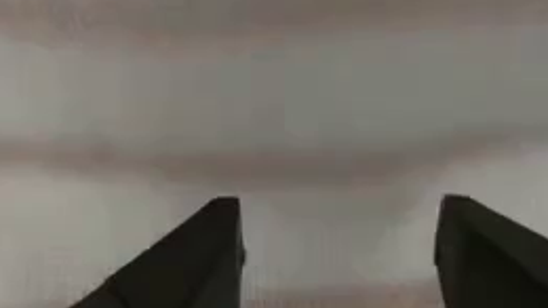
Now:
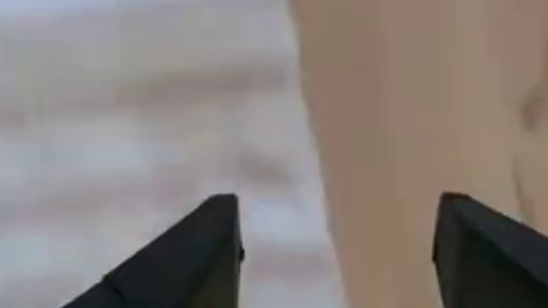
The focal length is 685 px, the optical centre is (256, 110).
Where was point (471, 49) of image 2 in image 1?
out of view
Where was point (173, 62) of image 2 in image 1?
out of view
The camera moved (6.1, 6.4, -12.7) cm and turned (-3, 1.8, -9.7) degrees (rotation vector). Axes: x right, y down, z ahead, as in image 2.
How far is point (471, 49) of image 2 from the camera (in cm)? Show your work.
In image 1: out of view, so can't triangulate
Depth ≈ 26.1 cm
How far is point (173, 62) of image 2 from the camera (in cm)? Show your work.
In image 1: out of view, so can't triangulate
Depth ≈ 25.1 cm
